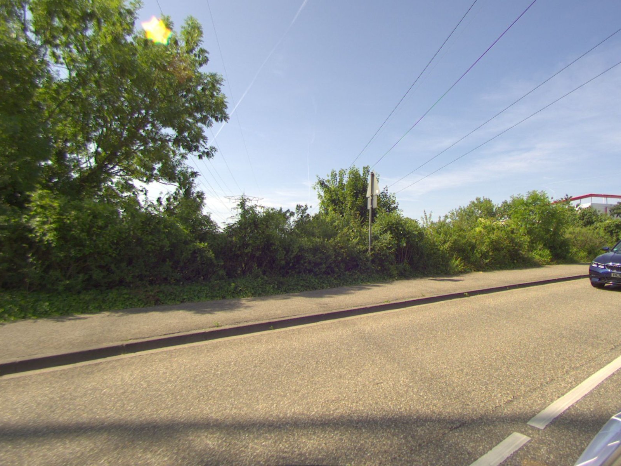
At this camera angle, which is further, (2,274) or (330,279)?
(330,279)

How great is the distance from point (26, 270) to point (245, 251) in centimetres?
395

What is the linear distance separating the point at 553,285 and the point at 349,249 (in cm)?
579

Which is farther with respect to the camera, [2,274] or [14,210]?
[14,210]

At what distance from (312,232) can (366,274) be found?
2044mm

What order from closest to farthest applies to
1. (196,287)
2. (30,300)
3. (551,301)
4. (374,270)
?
(30,300), (196,287), (551,301), (374,270)

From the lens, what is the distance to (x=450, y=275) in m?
12.4

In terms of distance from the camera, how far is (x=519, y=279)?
11.1 metres

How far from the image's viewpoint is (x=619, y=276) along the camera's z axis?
9.88 m

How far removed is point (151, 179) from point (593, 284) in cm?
1394

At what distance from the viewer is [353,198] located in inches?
868

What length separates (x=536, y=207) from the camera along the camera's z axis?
19152 mm

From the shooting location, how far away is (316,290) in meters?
8.95

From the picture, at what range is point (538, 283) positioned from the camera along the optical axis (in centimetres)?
1078

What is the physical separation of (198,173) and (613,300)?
12199mm

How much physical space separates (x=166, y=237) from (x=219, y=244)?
117 cm

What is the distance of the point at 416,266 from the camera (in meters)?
12.5

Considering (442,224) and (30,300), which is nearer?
(30,300)

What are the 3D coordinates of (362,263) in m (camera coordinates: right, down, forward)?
(1.44, 0.82, 10.63)

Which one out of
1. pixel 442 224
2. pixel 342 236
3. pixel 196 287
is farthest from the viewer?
pixel 442 224

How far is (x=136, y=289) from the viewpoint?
7284mm

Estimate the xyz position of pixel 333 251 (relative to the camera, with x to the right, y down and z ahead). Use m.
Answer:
(0.61, 0.46, 10.18)

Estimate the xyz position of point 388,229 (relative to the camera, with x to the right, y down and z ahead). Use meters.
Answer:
(2.41, -0.11, 11.88)
